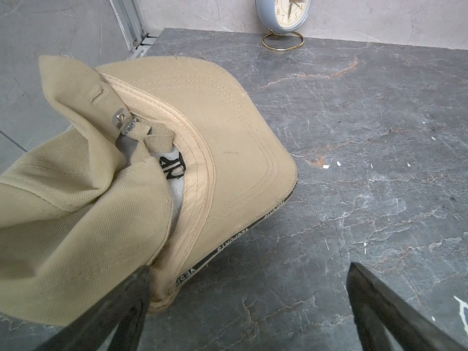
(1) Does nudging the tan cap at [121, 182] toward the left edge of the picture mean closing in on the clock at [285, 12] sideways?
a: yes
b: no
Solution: b
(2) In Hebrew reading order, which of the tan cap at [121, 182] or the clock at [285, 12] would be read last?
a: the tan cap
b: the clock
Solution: a
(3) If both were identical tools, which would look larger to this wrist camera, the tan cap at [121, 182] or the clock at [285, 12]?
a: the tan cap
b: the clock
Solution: a
